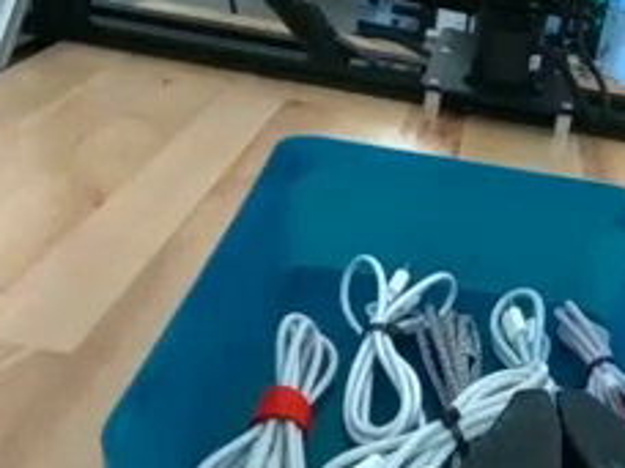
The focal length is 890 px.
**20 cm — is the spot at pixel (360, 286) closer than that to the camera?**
no

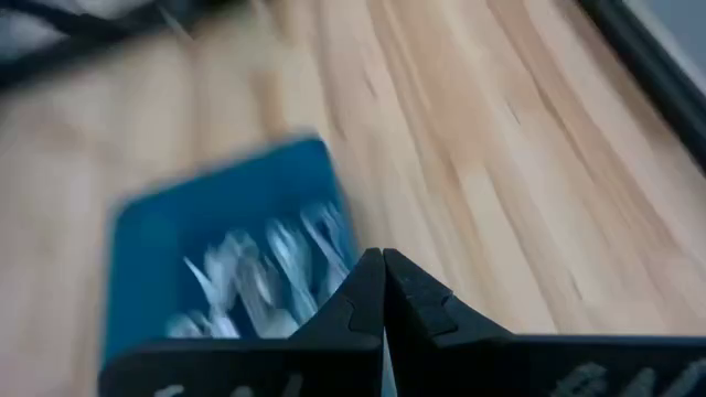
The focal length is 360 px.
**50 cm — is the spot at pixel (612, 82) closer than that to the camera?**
yes

